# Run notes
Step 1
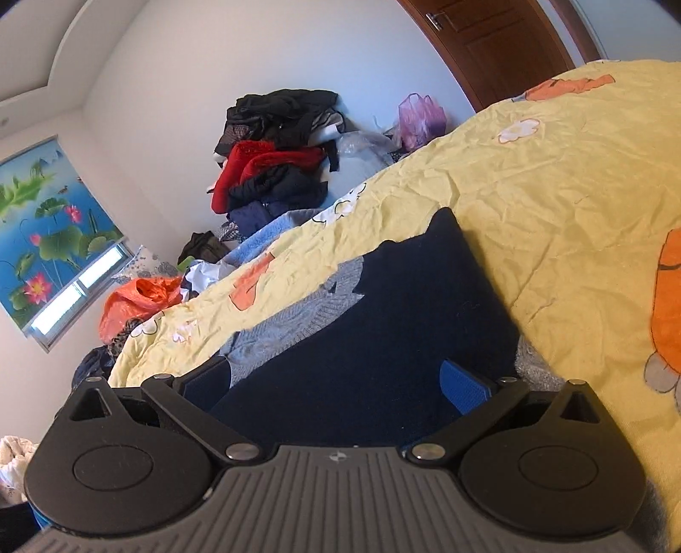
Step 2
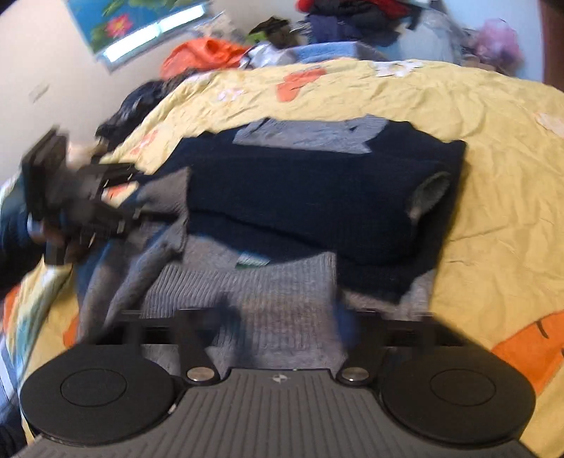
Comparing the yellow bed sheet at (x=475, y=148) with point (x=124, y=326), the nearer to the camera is point (x=124, y=326).
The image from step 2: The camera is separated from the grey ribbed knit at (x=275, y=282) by 0.16 m.
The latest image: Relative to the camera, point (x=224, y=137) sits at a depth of 0.38 m.
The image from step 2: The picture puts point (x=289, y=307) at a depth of 0.14 m.
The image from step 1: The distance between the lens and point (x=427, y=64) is 1.66 m.
